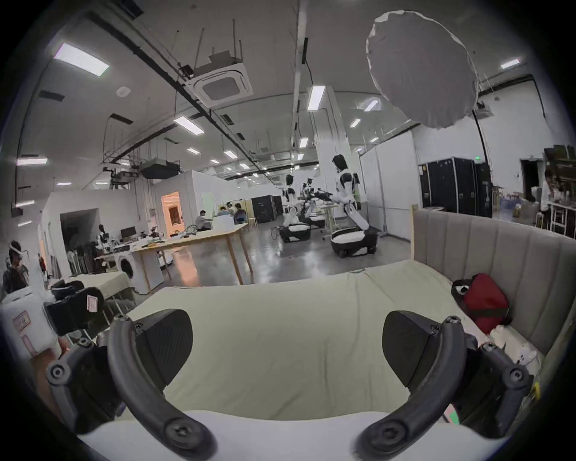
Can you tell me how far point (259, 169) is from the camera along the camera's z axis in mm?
7520

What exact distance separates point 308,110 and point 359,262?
4.108 metres

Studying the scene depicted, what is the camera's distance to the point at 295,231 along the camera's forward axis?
374.2 cm

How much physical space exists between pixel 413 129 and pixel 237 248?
28.849ft

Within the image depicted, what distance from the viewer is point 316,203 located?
15.848 ft

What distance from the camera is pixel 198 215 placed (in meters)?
6.352

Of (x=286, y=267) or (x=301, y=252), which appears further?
(x=301, y=252)

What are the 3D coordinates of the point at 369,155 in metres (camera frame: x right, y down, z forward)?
(1.683, -1.557, 3.036)

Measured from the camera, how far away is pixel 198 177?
21.146 feet

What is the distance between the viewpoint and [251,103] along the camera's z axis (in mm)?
5175

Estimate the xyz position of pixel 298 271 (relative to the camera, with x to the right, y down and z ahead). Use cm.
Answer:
(14.0, 55.7, 228.9)

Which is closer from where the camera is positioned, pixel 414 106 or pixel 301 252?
pixel 414 106

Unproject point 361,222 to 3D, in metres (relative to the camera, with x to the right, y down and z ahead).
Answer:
(1.095, -0.119, 2.396)

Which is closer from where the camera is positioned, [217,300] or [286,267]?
[217,300]

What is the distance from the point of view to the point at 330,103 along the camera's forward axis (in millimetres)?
4956

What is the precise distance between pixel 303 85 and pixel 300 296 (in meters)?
6.374

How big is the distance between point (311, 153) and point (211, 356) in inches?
333.36

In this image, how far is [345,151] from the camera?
3517mm

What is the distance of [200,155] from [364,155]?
7.742 m

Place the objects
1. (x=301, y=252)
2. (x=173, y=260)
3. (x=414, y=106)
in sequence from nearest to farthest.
1. (x=414, y=106)
2. (x=301, y=252)
3. (x=173, y=260)

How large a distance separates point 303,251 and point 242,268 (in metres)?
1.146

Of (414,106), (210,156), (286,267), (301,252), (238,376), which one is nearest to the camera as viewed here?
(238,376)

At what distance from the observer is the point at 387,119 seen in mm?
6552
